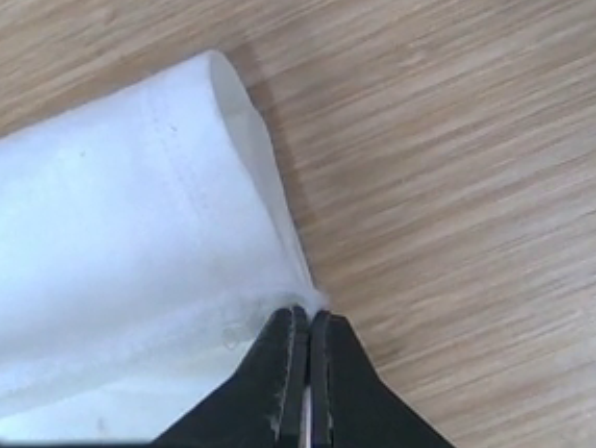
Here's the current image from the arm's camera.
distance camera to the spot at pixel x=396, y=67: 19.1 cm
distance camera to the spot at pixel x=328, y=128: 19.4 cm
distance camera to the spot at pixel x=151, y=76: 20.1 cm
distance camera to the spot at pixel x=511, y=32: 18.6 cm
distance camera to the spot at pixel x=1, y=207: 19.8 cm
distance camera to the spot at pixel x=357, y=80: 19.3 cm
